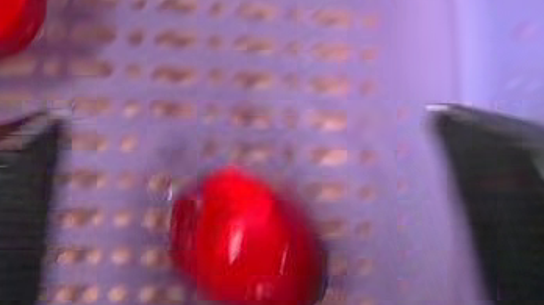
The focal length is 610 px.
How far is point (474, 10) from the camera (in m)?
0.141
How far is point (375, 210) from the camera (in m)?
0.130
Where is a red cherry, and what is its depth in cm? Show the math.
Location: (244, 243)
Endpoints: (179, 198), (317, 300)
Size in the image = √((317 − 179)² + (300 − 198)²) = 172 px
Physical size ≈ 3.3 cm
Distance from the camera = focal length × physical size / size in the image = 610 × 3.3 / 172 = 11.7 cm
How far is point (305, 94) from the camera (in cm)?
13.4
